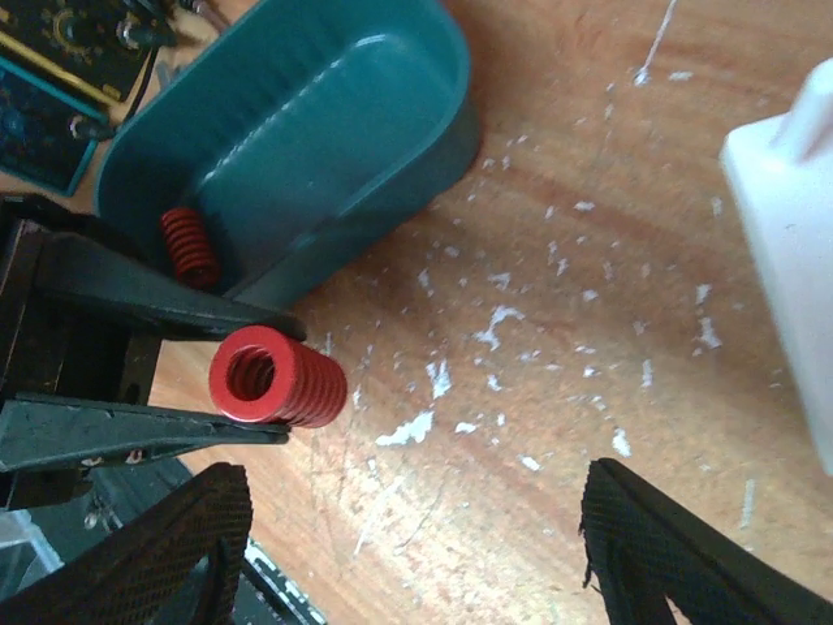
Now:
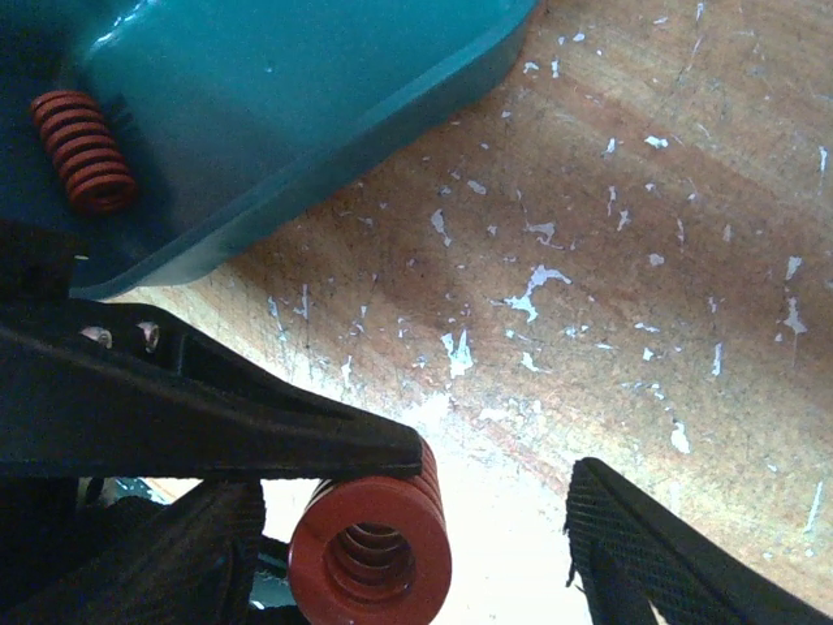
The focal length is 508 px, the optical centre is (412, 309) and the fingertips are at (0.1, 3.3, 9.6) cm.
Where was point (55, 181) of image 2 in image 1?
[169, 266]
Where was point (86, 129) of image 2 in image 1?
[191, 231]
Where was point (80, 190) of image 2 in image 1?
[184, 269]
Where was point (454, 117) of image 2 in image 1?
[434, 203]
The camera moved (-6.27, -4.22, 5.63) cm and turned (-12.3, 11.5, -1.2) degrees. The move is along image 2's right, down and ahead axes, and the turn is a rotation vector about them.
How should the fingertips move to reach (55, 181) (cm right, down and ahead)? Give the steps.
Match in image 1: (169, 266)
Lens distortion: small
With the camera's turn undone = (169, 266) rotated by (12.3, -11.5, 1.2) degrees = (14, 131)
Parallax in y = 131 - 181 = -50 px
Pixels from centre = 131 - 309 = -178 px
Depth = (focal length * move down - pixels from centre * move ahead) / parallax = (508 * (-4.22) - (-178) * 5.63) / (-50) = (-2143.76 - (-1002.14)) / (-50) = -1141.62 / (-50) = 22.8 cm
Right of the camera: about -16.3 cm
Down from the camera: about -5.8 cm
From the fingertips = (right, down, depth) - fingertips = (-16.3, -5.8, 22.8) - (0.1, 3.3, 9.6) = (-16.4, -9.1, 13.2) cm
Between the fingers? no
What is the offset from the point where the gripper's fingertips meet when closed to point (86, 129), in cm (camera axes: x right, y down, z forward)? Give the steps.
Match in image 1: (191, 231)
Lens distortion: small
With the camera's turn undone = (191, 231) rotated by (12.3, -11.5, 1.2) degrees = (39, 89)
Parallax in x = 39 - 86 = -47 px
Pixels from centre = 39 - 412 = -373 px
Depth = (focal length * move right - pixels from centre * move ahead) / parallax = (508 * (-6.27) - (-373) * 5.63) / (-47) = (-3185.16 - (-2099.99)) / (-47) = -1085.17 / (-47) = 23.1 cm
Right of the camera: about -15.0 cm
Down from the camera: about -8.4 cm
From the fingertips = (right, down, depth) - fingertips = (-15.0, -8.4, 23.1) - (0.1, 3.3, 9.6) = (-15.1, -11.7, 13.5) cm
Between the fingers? no
